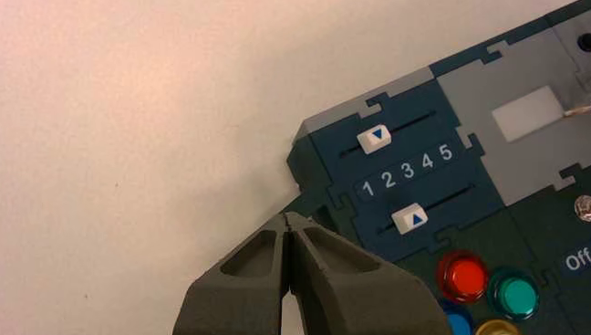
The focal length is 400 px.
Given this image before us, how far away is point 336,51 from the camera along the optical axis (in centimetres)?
37.2

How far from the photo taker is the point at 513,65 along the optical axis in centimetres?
29.3

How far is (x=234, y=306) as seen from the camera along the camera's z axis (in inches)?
2.99

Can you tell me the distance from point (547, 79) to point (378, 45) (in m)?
0.141

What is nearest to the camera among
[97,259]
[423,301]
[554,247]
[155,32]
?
[423,301]

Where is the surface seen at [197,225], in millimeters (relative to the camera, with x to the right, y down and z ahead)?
(-84, 50, 331)

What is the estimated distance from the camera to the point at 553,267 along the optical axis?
0.889 feet

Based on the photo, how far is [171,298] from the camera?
0.319 m

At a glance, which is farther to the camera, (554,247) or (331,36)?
(331,36)

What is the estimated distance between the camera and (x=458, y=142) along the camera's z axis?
278 mm

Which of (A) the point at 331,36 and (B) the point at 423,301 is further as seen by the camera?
(A) the point at 331,36

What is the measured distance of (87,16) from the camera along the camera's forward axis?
0.346 meters

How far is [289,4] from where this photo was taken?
1.224 ft

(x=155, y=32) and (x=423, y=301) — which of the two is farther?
(x=155, y=32)

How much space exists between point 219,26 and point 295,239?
0.968 feet

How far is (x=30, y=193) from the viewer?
31.6 cm

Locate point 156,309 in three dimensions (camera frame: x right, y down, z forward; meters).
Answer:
(-0.114, 0.117, 0.317)

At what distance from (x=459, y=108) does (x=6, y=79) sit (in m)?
0.374

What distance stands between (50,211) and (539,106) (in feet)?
1.266

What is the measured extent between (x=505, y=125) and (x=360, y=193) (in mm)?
114

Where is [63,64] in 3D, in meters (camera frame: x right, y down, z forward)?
(-0.209, -0.093, 0.336)

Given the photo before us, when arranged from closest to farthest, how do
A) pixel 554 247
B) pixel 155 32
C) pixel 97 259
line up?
pixel 554 247 → pixel 97 259 → pixel 155 32

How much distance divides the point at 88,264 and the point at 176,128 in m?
0.136
